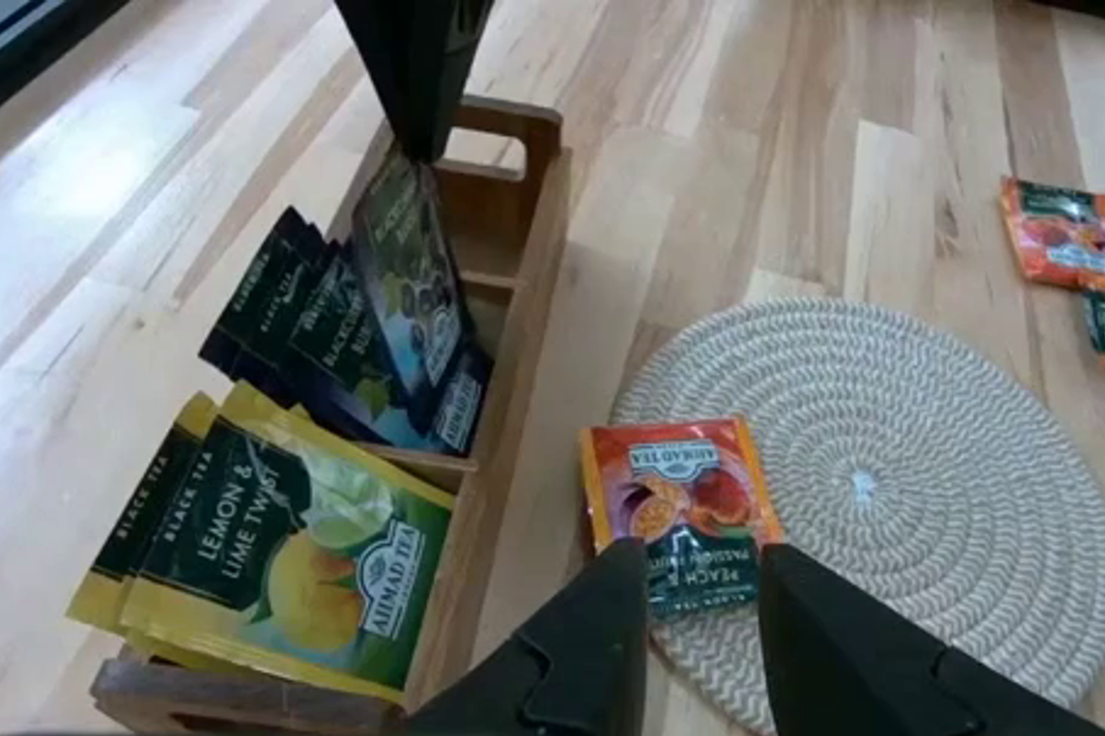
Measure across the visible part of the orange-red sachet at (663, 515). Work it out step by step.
Actual span ≈ 6.5 cm
Edge pixels: (594, 530), (767, 495)
Span in pixels = sqrt((767 - 594)^2 + (530 - 495)^2) = 177 px
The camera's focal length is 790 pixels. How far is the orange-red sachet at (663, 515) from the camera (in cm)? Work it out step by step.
Depth = focal length * actual span / span in pixels = 790 * 6.5 / 177 = 29.0 cm
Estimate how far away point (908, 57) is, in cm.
50.1
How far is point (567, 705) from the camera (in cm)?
6.2
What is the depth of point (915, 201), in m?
0.417
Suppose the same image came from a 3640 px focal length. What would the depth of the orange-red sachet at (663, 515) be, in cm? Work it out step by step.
Depth = focal length * actual span / span in pixels = 3640 * 6.5 / 177 = 133.7 cm
